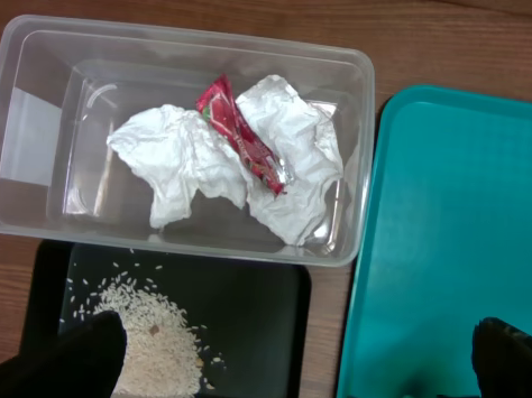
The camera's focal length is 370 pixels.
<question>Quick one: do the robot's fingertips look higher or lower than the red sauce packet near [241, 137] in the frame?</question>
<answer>lower</answer>
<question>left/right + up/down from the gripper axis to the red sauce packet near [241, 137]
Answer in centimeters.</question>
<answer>5.8 centimeters to the left, 2.8 centimeters down</answer>
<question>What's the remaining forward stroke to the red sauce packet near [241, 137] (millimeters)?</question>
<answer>roughly 282 millimeters</answer>
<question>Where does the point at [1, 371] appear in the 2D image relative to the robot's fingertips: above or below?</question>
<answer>below</answer>
